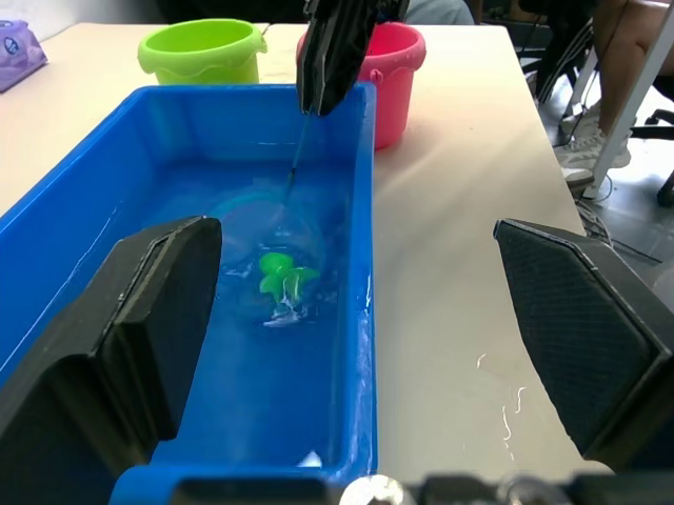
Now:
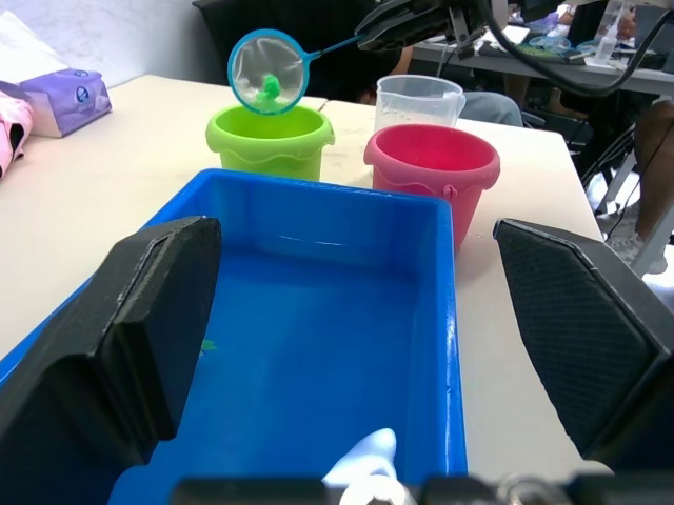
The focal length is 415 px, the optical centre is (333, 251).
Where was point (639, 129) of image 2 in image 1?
[596, 22]
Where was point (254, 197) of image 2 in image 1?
[191, 109]
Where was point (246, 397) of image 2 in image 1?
hidden
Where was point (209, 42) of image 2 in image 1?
out of view
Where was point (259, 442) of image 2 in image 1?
[217, 306]
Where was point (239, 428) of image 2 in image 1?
hidden
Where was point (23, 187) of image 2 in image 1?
out of view
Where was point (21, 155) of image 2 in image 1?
out of view
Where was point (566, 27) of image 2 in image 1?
out of view
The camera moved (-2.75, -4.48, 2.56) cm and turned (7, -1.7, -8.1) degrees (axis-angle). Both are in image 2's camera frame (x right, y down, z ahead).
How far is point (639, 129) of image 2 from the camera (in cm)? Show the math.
Match in image 1: (596, 22)
Lens distortion: too large to triangulate
Estimated depth ≈ 122.4 cm
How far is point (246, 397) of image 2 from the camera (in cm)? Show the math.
Match in image 1: hidden, so can't triangulate
Estimated depth ≈ 22.5 cm
